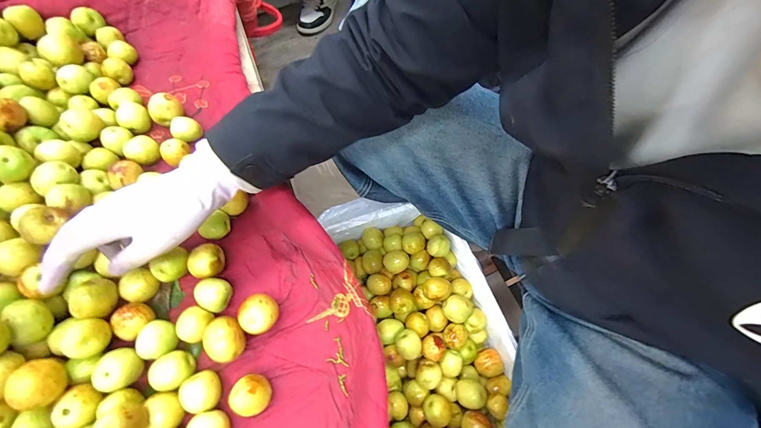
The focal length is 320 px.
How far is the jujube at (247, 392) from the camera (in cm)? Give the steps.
Edges: (228, 396), (272, 396)
Real span ≈ 4.3 cm
Apparent span = 272 - 228 = 44 px
Depth = focal length × real span / apparent span = 320 × 4.3 / 44 = 31.3 cm
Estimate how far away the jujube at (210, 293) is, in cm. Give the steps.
Edges: (193, 293), (233, 293)
Real span ≈ 4.4 cm
Apparent span = 233 - 193 = 40 px
Depth = focal length × real span / apparent span = 320 × 4.4 / 40 = 35.2 cm
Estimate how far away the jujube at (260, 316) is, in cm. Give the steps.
Edges: (237, 314), (279, 314)
Real span ≈ 4.5 cm
Apparent span = 279 - 237 = 42 px
Depth = focal length × real span / apparent span = 320 × 4.5 / 42 = 34.3 cm
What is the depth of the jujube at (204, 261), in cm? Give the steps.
Edges: (187, 260), (225, 260)
Real span ≈ 4.4 cm
Apparent span = 225 - 187 = 38 px
Depth = focal length × real span / apparent span = 320 × 4.4 / 38 = 37.1 cm
